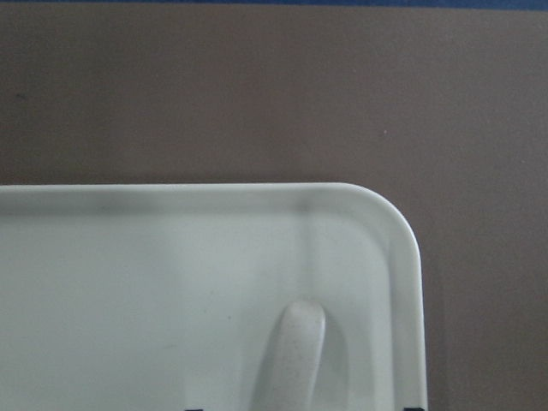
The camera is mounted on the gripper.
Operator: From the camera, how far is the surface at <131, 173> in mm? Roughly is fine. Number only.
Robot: 174
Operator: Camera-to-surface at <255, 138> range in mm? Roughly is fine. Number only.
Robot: 178
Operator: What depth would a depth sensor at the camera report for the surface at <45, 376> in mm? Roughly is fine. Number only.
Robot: 162
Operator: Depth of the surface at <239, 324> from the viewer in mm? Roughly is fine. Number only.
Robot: 167
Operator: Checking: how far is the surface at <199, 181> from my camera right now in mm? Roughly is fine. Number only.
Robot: 175
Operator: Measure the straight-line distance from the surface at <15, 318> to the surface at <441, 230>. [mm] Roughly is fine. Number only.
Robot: 185
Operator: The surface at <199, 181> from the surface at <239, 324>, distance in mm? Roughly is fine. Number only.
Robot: 64
